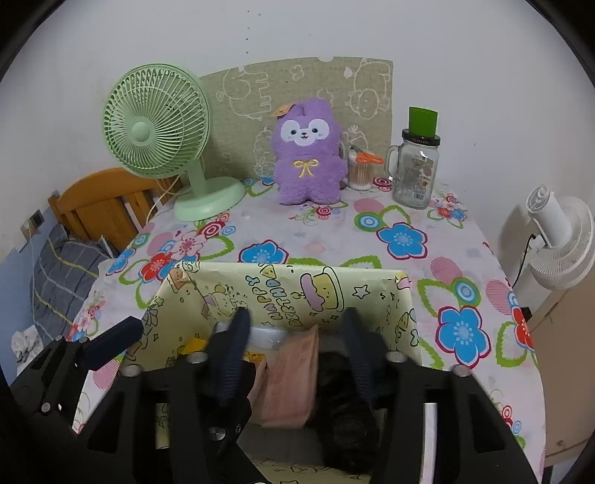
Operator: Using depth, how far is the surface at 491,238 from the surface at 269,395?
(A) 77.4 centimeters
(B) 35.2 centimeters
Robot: A
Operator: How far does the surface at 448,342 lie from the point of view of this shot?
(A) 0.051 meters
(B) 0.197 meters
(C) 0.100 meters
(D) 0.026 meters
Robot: B
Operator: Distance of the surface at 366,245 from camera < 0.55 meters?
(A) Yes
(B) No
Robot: A
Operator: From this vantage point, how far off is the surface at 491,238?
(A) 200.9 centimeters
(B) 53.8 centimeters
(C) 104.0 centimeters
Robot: B
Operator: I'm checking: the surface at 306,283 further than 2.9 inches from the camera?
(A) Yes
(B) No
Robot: A
